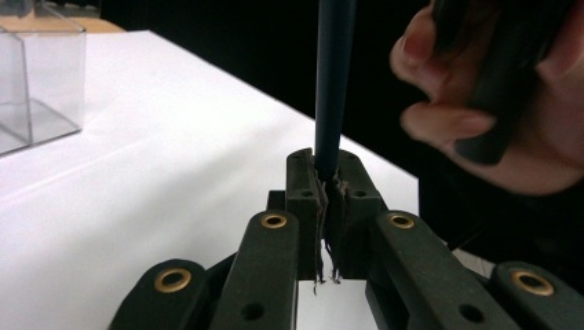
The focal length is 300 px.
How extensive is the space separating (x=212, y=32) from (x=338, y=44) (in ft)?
2.713

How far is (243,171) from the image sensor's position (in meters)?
0.300

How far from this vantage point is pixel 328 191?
9.7 centimetres

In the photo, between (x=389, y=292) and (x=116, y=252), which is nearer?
(x=389, y=292)

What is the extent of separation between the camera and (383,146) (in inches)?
25.04

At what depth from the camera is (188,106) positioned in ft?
1.176

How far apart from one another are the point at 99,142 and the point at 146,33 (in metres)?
0.325

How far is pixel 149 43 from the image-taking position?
18.39 inches

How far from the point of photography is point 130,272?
0.178 metres

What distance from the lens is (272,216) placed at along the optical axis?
7.4 centimetres

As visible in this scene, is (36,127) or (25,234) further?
(36,127)

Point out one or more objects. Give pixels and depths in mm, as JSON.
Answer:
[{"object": "dark handle", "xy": [331, 83], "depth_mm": 78}]

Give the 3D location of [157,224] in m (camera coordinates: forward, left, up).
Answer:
(0.211, 0.095, -0.042)

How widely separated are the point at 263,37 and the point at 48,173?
0.631 metres

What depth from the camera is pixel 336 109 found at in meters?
0.083

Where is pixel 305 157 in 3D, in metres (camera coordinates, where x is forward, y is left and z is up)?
(0.107, -0.005, 0.003)

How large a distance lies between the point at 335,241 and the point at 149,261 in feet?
0.488

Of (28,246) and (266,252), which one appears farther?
(28,246)
